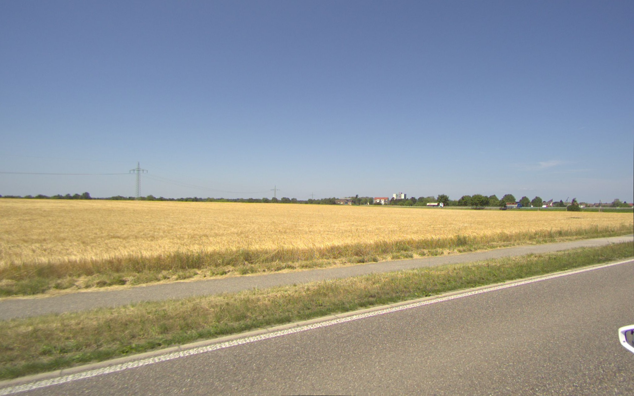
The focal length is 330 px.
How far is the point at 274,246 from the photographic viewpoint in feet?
38.4

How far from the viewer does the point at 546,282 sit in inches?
246

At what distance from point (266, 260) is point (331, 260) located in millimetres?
2266

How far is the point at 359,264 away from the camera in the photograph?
1105cm

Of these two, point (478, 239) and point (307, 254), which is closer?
point (307, 254)

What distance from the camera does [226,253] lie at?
1087cm

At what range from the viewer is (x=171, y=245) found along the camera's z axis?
10484mm

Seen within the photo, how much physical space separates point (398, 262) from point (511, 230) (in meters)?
12.4

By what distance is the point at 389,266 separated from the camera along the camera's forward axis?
10163mm

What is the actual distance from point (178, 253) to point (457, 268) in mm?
8205

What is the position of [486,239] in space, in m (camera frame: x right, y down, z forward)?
(9.20, 2.06, 17.90)

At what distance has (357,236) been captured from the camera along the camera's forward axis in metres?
14.0

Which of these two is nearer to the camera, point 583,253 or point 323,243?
point 583,253

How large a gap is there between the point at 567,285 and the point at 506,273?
3.70ft

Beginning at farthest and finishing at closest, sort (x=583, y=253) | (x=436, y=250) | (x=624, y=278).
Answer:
(x=436, y=250) > (x=583, y=253) > (x=624, y=278)

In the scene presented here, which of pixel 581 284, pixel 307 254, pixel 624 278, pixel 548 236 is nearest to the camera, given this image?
pixel 581 284

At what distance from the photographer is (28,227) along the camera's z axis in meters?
18.6

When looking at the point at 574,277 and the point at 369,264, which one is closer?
the point at 574,277

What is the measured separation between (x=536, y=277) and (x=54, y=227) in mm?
22521

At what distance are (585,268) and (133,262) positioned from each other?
12.0m

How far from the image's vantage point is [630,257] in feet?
29.9

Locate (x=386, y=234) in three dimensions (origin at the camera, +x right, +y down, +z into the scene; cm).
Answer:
(303, 150, 1471)

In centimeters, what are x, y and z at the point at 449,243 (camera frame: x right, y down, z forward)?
(649, 204, 1619)
